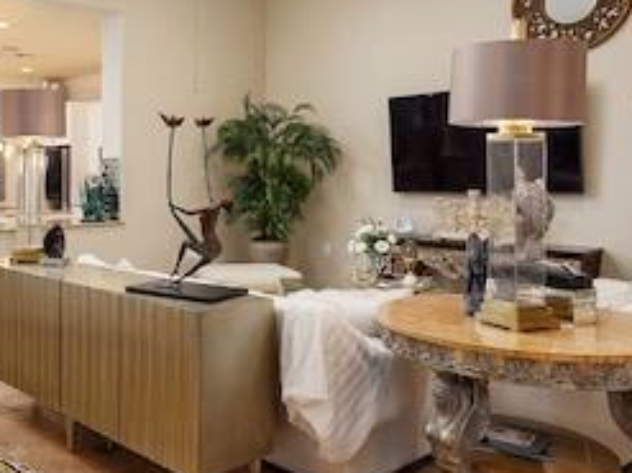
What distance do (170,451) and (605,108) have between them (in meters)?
4.70

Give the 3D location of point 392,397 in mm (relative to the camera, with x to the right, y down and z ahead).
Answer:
(262, 648, 3008)

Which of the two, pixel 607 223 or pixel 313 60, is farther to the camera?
pixel 313 60

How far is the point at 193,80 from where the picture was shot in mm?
6768

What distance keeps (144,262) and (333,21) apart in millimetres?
3129

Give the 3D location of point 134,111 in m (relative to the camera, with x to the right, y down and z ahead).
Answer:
(-1.75, -1.21, 6.19)

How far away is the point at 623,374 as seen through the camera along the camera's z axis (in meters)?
2.25

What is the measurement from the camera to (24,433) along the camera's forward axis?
3.21 m

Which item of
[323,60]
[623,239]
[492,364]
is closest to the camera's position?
[492,364]

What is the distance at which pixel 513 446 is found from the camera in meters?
2.80

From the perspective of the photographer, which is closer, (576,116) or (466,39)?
(576,116)

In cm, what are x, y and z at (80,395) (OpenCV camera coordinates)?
(-106, 71, 290)

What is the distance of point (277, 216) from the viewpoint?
6.93 meters

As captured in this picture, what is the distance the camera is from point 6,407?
11.6 ft

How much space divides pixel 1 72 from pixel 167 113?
4.26m

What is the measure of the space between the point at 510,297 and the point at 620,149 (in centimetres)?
389

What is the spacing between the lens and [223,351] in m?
2.53

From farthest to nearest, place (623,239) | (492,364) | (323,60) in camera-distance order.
(323,60), (623,239), (492,364)

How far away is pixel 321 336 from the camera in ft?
8.52

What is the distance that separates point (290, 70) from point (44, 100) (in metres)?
4.19

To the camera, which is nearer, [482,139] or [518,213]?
[518,213]

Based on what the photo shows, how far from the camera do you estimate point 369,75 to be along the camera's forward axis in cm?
692

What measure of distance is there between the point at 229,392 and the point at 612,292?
292 cm
